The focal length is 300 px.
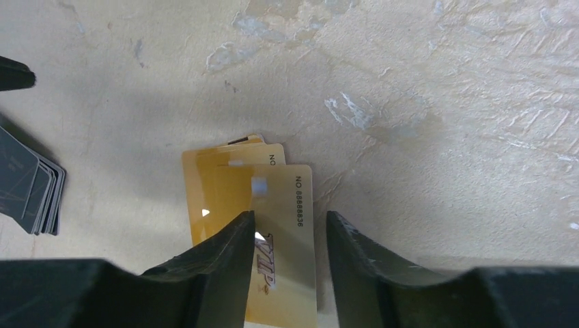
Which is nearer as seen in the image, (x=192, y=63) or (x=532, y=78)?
(x=532, y=78)

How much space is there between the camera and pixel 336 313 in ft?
0.332

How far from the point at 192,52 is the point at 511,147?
0.169 meters

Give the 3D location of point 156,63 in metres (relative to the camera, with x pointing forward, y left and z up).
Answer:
(0.180, 0.085, 0.064)

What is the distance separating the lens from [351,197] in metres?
0.149

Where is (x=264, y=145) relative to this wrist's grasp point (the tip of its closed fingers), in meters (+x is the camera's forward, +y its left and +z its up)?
(0.003, 0.014, 0.038)

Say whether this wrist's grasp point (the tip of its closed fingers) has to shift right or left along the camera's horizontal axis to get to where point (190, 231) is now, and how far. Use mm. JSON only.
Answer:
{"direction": "left", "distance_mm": 63}

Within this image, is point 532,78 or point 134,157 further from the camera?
point 134,157

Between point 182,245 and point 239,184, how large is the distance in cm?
6.6

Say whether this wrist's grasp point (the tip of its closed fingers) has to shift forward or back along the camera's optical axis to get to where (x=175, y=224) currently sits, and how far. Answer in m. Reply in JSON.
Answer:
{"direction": "forward", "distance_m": 0.039}

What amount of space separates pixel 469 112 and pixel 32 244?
12.59 inches

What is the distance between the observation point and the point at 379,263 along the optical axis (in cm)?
8.2

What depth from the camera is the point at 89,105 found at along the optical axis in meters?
0.202

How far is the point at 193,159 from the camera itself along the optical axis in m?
0.165

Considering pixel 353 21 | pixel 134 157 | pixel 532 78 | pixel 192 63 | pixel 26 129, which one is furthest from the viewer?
pixel 26 129

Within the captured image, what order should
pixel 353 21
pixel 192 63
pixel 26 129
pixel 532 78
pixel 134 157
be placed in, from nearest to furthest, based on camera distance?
pixel 532 78
pixel 353 21
pixel 192 63
pixel 134 157
pixel 26 129

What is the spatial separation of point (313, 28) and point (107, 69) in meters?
0.140

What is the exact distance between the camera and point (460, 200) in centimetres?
13.3

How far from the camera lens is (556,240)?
12.2 centimetres

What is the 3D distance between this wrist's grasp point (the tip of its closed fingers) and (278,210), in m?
0.008

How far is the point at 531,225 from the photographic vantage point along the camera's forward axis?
0.125 m

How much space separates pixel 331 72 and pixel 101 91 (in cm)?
15.6

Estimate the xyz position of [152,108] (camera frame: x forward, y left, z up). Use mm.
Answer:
(184, 89, 37)

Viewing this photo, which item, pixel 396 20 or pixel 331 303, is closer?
pixel 396 20

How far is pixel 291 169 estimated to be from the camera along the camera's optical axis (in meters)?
0.147

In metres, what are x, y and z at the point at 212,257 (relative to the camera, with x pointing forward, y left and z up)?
(0.084, 0.023, -0.025)
